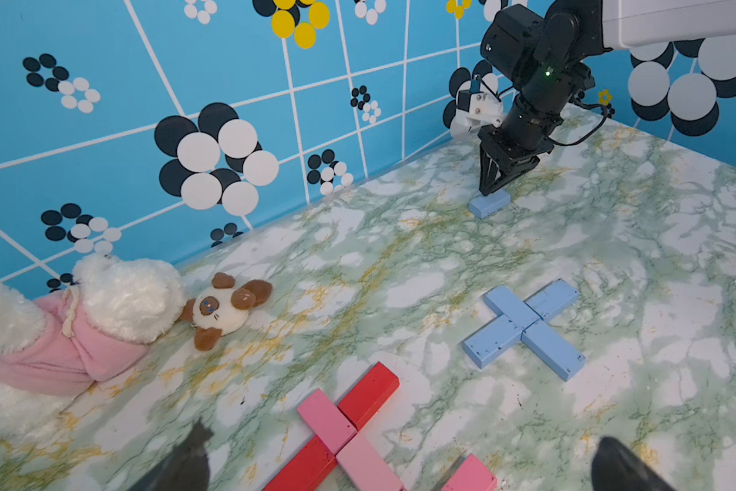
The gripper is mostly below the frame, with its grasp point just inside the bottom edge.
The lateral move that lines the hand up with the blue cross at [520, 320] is 15 centimeters to the right.
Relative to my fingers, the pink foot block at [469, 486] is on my right.
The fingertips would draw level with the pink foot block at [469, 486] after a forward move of 14 centimeters.
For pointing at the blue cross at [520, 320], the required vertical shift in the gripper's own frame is down.
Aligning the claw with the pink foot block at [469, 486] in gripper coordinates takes 7 centimeters to the right and 24 centimeters down.
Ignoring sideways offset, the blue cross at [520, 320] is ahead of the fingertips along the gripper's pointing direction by 30 centimeters.
